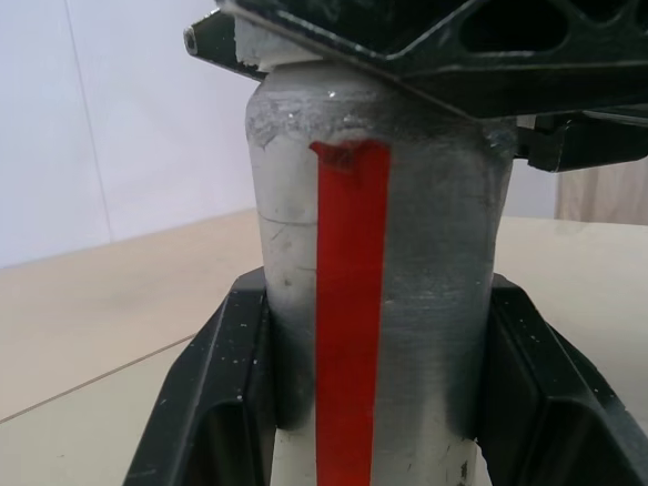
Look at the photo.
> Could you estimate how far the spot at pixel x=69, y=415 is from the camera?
It's roughly 0.238 metres from the lens.
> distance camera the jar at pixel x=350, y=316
It's roughly 0.064 metres from the lens.
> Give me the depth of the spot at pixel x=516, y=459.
Looks like 0.063 metres.
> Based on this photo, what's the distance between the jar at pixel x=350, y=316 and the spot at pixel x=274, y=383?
Somewhere around 0.022 metres.
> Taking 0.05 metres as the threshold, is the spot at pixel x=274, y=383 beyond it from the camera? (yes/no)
Yes.
